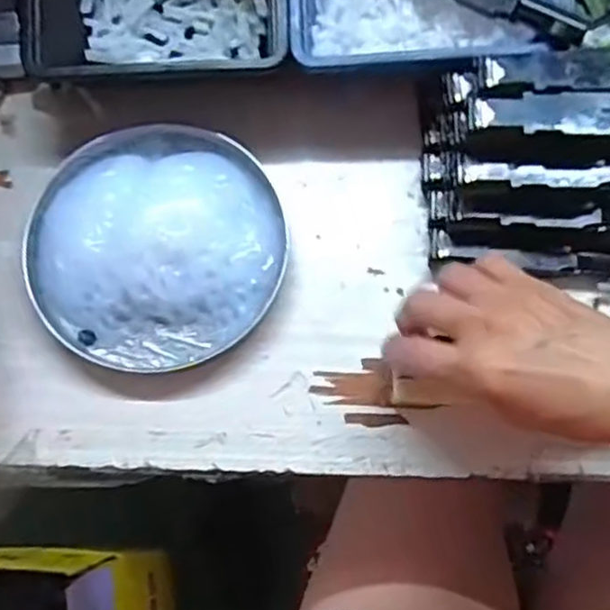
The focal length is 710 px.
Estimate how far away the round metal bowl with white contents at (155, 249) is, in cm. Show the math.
Edges: (21, 249), (289, 249)
Actual size ~ 15.0 cm
Size in pixels = 289 - 21 = 268 px
Depth = focal length * actual size / size in pixels = 710 * 15.0 / 268 = 39.7 cm
